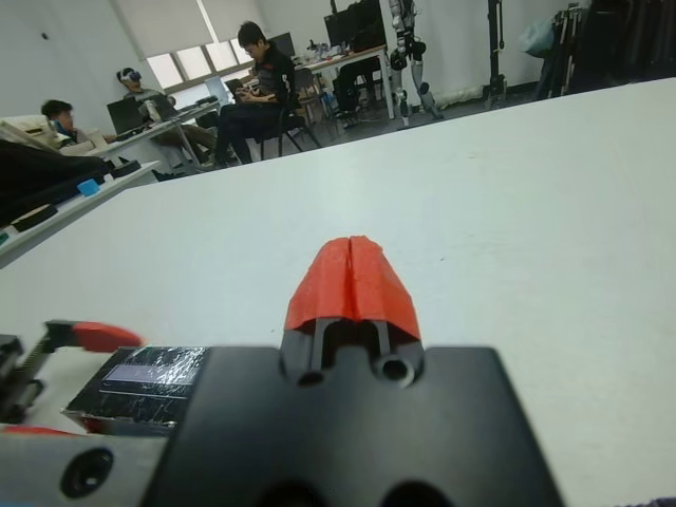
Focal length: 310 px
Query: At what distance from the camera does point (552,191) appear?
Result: 11.5 inches
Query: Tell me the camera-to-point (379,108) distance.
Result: 148.5 inches
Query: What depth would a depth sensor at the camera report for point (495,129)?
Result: 18.1 inches
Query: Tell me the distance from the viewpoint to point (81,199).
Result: 38.3 inches
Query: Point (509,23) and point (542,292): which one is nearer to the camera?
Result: point (542,292)
